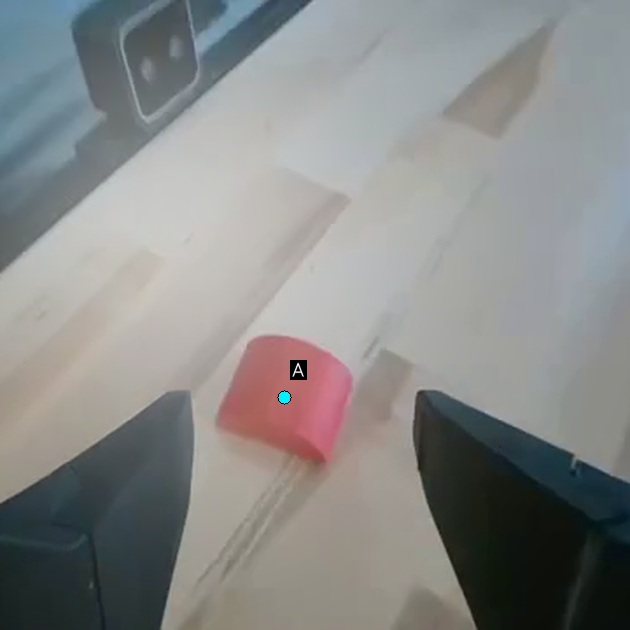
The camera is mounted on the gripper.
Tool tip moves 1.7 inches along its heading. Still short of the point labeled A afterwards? yes
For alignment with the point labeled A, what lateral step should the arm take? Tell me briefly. 0.1 inches to the left or so.
